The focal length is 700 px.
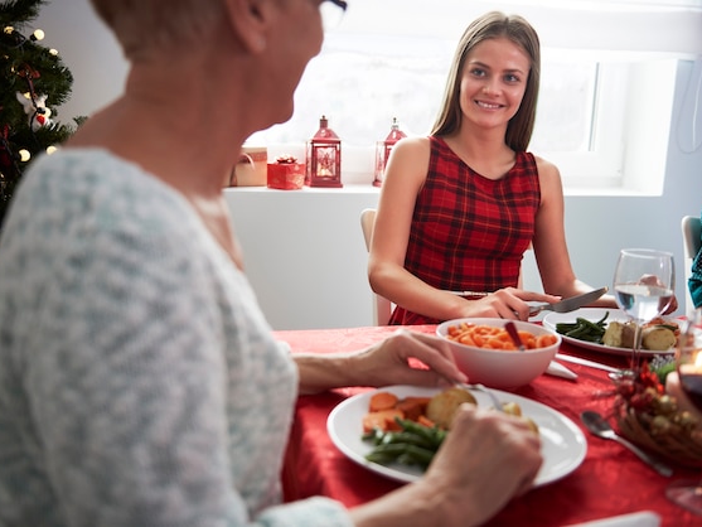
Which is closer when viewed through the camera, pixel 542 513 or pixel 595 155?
pixel 542 513

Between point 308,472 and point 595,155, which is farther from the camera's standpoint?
point 595,155

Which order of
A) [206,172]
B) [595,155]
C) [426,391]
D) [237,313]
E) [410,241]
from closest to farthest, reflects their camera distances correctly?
[237,313]
[206,172]
[426,391]
[410,241]
[595,155]

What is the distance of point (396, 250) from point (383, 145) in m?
0.96

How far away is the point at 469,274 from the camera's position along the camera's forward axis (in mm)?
1983

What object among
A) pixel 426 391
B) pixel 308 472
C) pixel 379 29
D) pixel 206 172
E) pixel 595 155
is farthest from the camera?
pixel 595 155

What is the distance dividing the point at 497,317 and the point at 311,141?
4.74 feet

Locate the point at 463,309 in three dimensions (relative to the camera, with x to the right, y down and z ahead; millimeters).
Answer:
(247, 101, 1527)

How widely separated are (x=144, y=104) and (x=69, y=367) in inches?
10.5

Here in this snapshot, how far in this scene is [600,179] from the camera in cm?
310

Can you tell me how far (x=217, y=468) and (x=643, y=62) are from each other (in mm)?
3021

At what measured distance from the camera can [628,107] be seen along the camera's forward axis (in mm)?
3077

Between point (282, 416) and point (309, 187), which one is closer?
point (282, 416)

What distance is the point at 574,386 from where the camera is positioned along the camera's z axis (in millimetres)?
1117

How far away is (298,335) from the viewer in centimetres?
136

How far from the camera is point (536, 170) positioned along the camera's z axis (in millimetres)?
2101

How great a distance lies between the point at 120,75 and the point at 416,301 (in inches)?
54.4

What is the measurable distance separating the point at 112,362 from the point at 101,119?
29 cm

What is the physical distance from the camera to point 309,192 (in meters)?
2.53

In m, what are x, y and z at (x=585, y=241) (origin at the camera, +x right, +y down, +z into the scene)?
(0.96, -0.09, 2.83)

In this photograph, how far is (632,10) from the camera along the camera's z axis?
2677 mm

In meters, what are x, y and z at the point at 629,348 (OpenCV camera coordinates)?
(0.50, 0.15, 1.25)

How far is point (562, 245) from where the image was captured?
6.88 ft
